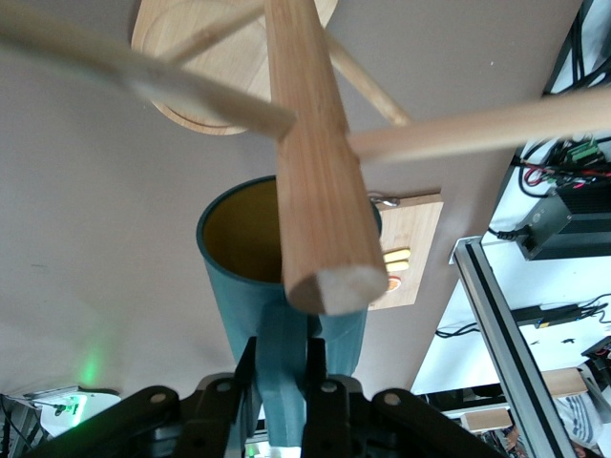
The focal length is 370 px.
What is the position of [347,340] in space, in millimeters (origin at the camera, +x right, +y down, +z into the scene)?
(19, 51, 175)

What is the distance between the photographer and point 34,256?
1.733 ft

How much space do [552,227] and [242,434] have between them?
1.910 ft

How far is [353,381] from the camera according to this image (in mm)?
126

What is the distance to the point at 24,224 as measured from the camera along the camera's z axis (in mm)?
475

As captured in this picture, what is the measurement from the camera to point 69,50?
6.8cm

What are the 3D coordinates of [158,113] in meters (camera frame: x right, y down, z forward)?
(-0.149, -0.120, 0.368)

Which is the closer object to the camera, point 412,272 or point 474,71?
point 474,71

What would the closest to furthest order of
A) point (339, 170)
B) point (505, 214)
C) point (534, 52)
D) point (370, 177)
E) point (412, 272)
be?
point (339, 170) < point (534, 52) < point (370, 177) < point (505, 214) < point (412, 272)

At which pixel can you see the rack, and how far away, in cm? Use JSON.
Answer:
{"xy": [315, 162], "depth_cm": 9.6}

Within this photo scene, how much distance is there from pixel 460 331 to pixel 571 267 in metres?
0.323

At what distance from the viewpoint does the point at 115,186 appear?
43.9 cm

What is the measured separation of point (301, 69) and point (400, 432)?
4.54 inches

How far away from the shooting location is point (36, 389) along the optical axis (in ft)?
3.259

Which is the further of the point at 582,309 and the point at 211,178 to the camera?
the point at 582,309

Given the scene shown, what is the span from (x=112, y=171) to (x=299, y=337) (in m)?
0.375

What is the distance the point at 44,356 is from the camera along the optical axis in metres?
0.821

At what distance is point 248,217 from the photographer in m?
0.196
